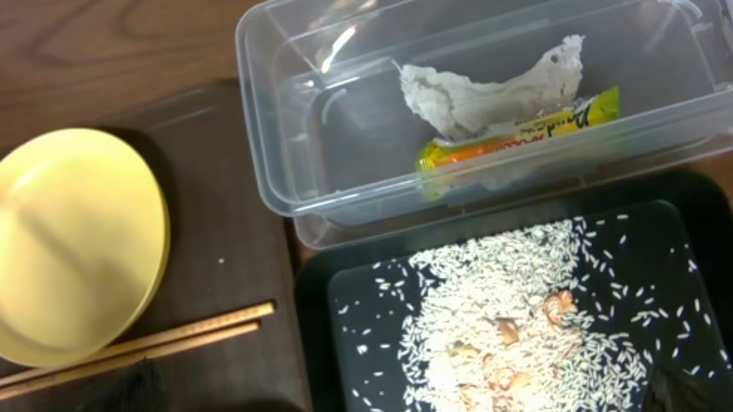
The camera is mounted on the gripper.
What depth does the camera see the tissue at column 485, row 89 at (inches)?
approx. 13.2 in
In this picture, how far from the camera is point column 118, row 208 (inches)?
approx. 15.8 in
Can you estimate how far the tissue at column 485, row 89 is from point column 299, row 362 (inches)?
approx. 9.1 in
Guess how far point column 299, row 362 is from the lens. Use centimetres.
approx. 34.2 cm
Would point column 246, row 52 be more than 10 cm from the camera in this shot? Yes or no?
yes
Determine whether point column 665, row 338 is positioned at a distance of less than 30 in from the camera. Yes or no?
yes
